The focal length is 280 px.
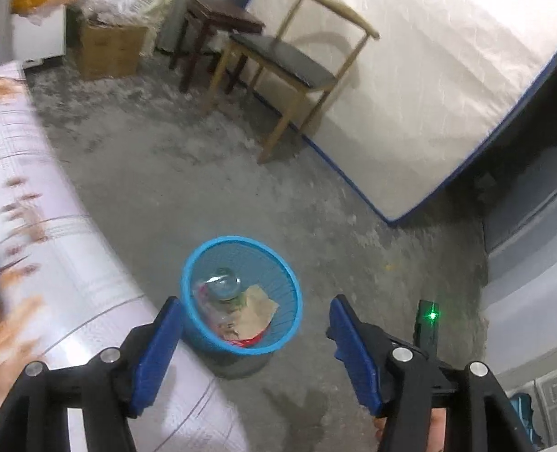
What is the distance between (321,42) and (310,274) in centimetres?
109.8

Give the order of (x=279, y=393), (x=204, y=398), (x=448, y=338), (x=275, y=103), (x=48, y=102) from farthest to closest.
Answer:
(x=275, y=103)
(x=448, y=338)
(x=48, y=102)
(x=279, y=393)
(x=204, y=398)

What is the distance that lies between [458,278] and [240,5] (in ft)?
7.07

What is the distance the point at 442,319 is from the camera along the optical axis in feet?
3.81

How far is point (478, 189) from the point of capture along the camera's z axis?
311.4cm

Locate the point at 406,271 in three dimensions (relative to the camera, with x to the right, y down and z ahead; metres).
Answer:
(0.609, 0.212, 1.212)

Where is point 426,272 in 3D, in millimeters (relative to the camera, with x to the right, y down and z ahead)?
(778, 236, 1305)

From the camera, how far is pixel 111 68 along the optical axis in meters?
0.97

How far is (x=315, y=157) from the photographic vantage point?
1371 mm

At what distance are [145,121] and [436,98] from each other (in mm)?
1227

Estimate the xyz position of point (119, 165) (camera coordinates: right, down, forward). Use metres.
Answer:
(-0.515, -0.200, 0.791)

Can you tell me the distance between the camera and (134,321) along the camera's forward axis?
18.6 centimetres

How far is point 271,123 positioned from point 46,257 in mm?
1340

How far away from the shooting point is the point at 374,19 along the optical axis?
983mm

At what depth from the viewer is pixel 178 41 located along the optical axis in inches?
45.89

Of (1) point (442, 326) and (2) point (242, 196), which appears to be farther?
(1) point (442, 326)

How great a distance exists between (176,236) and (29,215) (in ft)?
1.98

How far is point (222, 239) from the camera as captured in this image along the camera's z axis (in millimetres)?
562

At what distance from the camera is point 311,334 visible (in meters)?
0.79

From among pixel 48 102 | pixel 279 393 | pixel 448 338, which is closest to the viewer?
pixel 279 393

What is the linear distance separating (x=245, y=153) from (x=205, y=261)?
26.73 inches

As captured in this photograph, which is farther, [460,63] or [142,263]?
[460,63]
